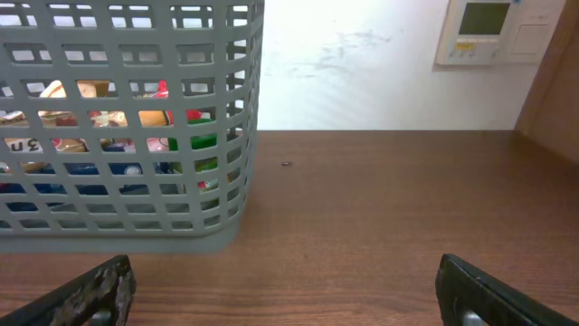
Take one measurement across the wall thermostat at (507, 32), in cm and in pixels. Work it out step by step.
Actual size ≈ 20.7 cm
Edge pixels: (442, 32), (552, 32)
Size in the image = 552 - 442 = 110 px
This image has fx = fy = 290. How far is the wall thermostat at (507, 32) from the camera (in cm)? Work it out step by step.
Distance from the camera = focal length * actual size / size in the image = 290 * 20.7 / 110 = 54.6 cm
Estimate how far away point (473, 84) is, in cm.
58.7
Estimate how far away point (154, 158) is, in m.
0.239
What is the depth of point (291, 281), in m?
0.294
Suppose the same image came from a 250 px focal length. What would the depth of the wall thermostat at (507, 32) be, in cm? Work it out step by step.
Distance from the camera = focal length * actual size / size in the image = 250 * 20.7 / 110 = 47.0 cm
